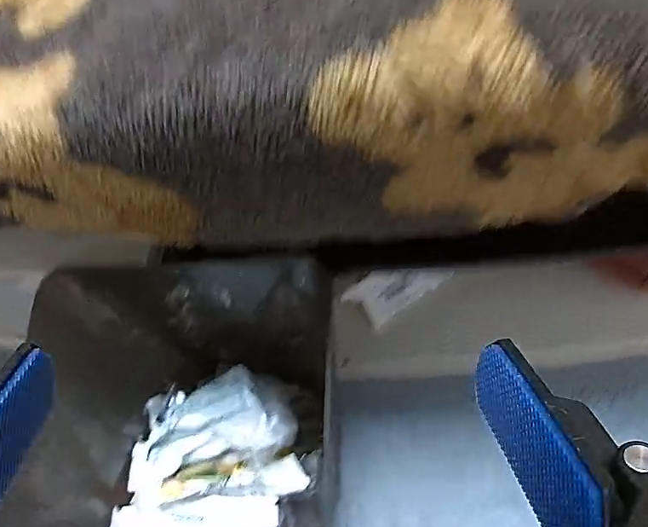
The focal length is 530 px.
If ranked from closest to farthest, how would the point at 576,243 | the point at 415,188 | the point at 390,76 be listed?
the point at 390,76 < the point at 415,188 < the point at 576,243

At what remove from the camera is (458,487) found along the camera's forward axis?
44.0 centimetres

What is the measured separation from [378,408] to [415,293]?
130 millimetres

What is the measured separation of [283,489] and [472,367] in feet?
0.68

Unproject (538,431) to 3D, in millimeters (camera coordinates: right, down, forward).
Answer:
(42, 33, 92)

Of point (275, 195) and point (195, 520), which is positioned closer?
point (275, 195)

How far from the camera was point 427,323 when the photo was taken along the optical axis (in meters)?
0.44

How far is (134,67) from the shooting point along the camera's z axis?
15.7cm

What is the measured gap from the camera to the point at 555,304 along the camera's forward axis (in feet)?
1.35

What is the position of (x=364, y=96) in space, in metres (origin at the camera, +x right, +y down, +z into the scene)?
(0.013, -0.049, 0.149)

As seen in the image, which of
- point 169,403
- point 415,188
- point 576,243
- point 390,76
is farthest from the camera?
point 169,403

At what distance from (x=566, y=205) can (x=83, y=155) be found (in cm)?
18.6

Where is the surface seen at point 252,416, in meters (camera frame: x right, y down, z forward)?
(-0.053, 0.120, 0.397)

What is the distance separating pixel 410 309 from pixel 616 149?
0.29 m

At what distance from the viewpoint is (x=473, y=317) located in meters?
0.43

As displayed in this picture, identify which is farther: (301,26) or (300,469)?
(300,469)

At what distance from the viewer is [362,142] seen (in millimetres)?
163

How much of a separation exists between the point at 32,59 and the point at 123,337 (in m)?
0.26

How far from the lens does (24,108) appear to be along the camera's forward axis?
0.16 m

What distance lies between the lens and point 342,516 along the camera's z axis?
441mm

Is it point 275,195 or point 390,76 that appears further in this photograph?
point 275,195

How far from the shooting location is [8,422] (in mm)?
87

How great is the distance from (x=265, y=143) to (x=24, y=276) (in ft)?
0.88
